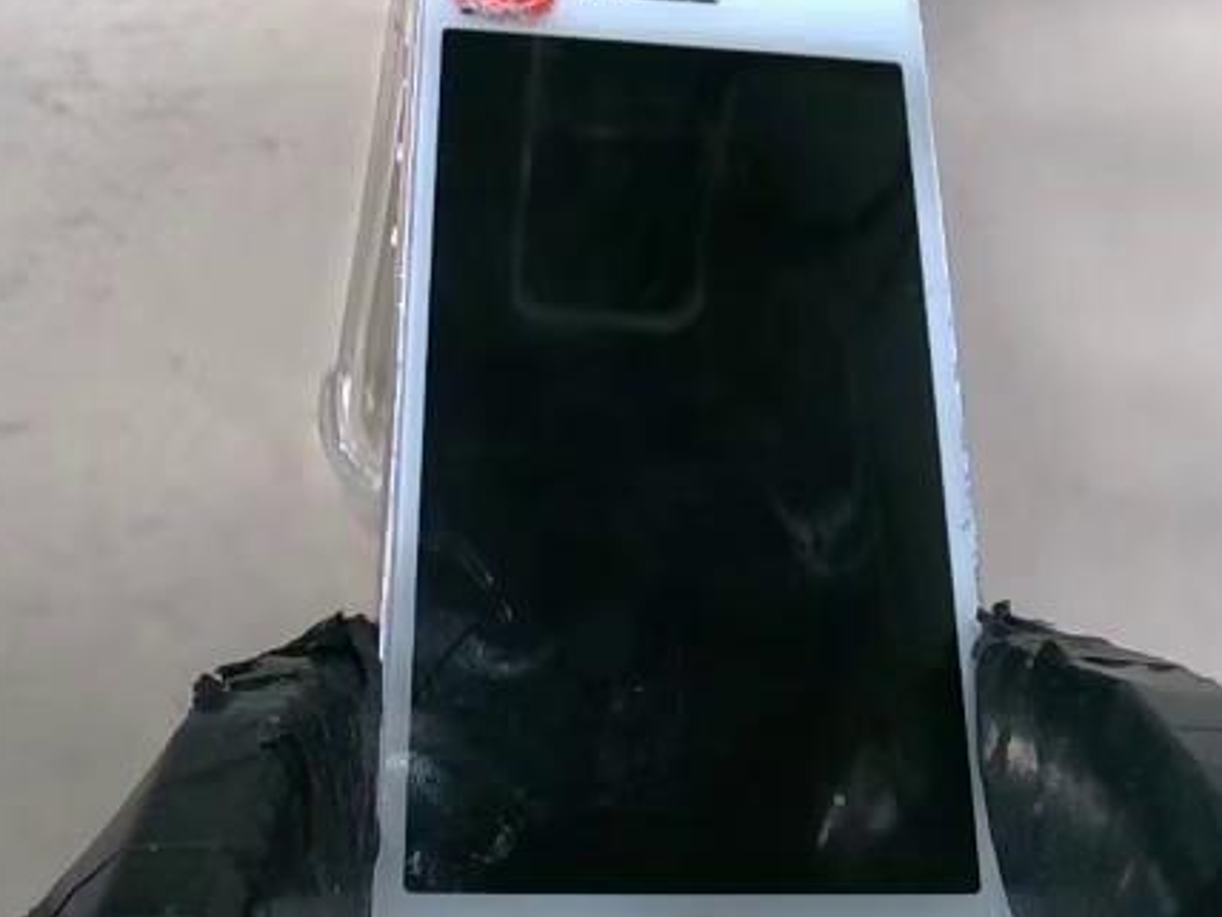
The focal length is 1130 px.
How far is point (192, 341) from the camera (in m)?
0.127
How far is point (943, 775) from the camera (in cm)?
9.9
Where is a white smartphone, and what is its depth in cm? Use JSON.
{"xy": [686, 864], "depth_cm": 9.7}
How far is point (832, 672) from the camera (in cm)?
10.3
